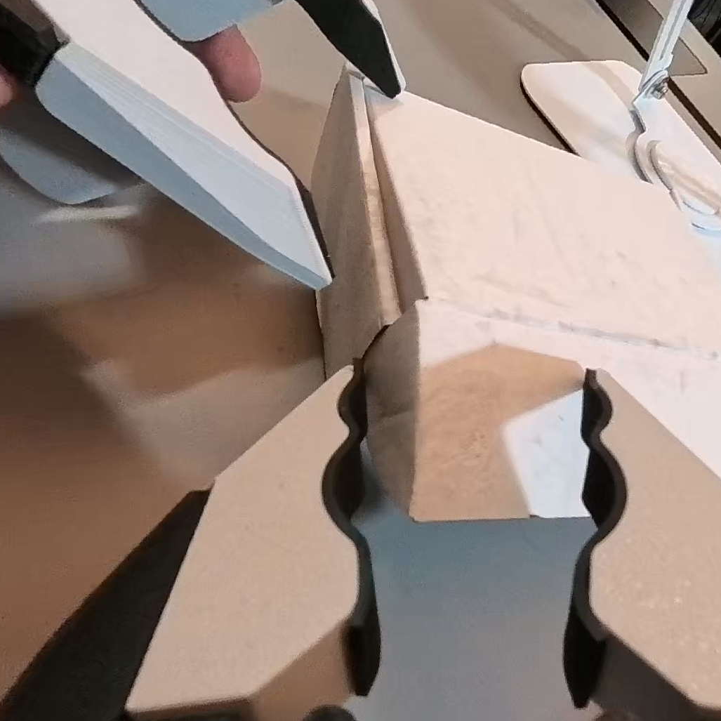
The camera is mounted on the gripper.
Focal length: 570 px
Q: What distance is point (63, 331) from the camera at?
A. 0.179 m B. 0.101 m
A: A. 0.179 m
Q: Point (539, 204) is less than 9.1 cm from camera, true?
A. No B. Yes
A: A. No
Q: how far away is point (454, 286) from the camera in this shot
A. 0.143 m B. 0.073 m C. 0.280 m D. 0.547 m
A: A. 0.143 m
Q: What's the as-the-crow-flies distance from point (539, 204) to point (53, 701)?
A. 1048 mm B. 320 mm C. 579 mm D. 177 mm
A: D. 177 mm
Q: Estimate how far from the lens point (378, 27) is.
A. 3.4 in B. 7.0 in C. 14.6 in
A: B. 7.0 in
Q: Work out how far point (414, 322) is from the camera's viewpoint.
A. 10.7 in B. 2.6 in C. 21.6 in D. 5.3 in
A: D. 5.3 in
